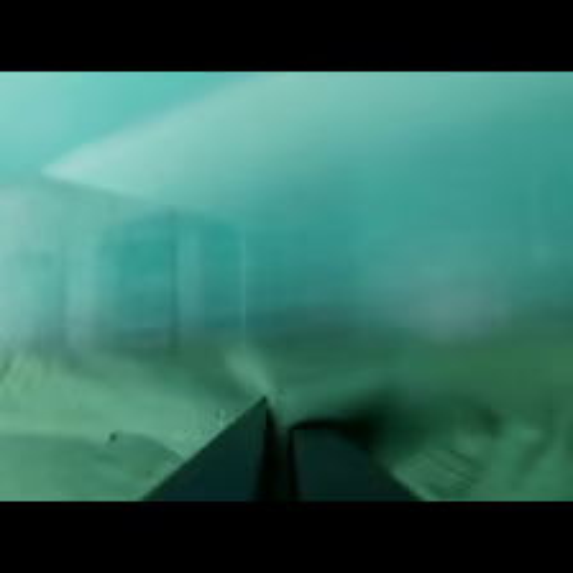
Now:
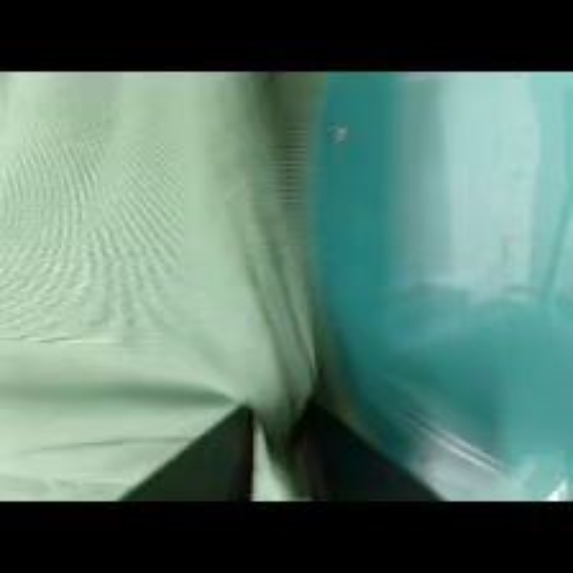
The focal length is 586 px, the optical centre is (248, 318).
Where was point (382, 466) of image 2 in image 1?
on the gripper
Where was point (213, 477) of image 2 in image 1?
on the gripper
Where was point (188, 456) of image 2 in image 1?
on the gripper
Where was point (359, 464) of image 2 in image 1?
on the gripper
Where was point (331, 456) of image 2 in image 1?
on the gripper
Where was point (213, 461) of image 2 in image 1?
on the gripper
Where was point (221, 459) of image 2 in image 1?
on the gripper
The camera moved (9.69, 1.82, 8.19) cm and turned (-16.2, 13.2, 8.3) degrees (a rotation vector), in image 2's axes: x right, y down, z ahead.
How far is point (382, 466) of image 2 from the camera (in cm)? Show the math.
Same point in image 1: it moves with the camera, so can't triangulate
Depth ≈ 11.9 cm
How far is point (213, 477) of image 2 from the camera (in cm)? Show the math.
Same point in image 1: it moves with the camera, so can't triangulate
Depth ≈ 11.5 cm
